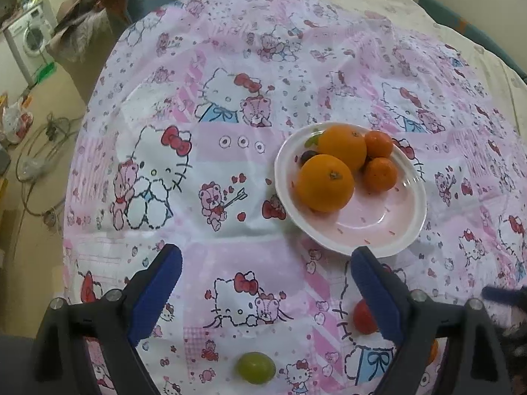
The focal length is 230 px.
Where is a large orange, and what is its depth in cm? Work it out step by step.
Location: (324, 186)
Endpoints: (301, 168), (349, 200)
Apparent size = √((349 − 301)² + (200 − 168)²) = 58 px
Actual size ≈ 6.0 cm
Depth = focal length × actual size / apparent size = 230 × 6.0 / 58 = 23.8 cm
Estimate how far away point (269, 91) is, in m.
0.331
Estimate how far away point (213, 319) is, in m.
0.176
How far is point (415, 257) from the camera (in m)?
0.228
